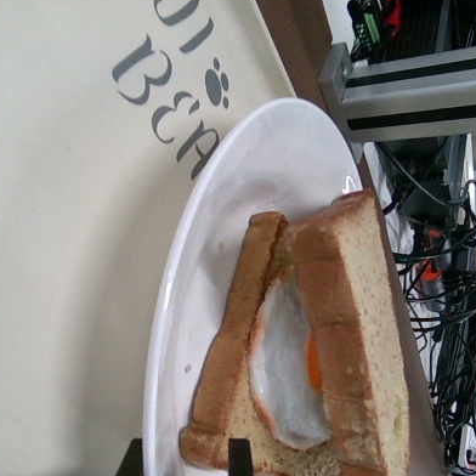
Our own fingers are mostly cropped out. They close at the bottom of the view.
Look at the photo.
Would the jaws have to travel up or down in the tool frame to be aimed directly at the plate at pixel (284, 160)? up
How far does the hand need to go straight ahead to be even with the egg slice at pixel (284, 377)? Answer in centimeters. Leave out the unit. 3.9
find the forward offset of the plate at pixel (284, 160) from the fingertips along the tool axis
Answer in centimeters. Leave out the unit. 4.3
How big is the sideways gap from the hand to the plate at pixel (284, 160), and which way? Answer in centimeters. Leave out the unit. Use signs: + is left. -3.7
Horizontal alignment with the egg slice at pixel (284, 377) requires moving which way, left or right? right
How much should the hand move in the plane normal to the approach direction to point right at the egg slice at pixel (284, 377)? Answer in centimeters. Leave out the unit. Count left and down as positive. [-3.8, -2.1]
